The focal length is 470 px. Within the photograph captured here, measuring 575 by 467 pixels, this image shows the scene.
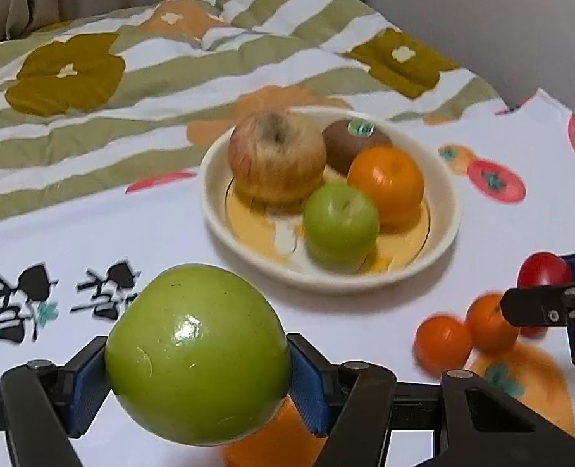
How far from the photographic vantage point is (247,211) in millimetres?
355

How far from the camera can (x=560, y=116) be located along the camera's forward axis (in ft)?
1.53

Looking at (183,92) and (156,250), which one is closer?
(156,250)

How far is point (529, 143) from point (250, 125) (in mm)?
319

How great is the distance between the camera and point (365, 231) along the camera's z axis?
297 mm

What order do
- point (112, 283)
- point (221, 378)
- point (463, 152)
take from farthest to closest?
point (463, 152) → point (112, 283) → point (221, 378)

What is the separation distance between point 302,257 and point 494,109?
1.903 ft

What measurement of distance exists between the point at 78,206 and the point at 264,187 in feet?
0.53

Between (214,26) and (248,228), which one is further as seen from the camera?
(214,26)

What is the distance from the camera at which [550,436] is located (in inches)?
2.78

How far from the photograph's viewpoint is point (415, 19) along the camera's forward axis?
4.061 feet

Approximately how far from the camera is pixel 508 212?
0.38 meters

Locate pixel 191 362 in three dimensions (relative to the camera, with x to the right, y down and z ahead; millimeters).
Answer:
(-23, 32, 112)

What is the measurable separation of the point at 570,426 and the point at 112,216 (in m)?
0.37

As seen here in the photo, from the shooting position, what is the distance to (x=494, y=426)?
8.8 centimetres

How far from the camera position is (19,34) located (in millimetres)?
1010

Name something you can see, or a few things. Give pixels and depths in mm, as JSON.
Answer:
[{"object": "large green apple", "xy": [198, 359], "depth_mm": 112}]

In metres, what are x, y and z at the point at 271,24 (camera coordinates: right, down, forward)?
(-0.024, -0.489, 1.037)
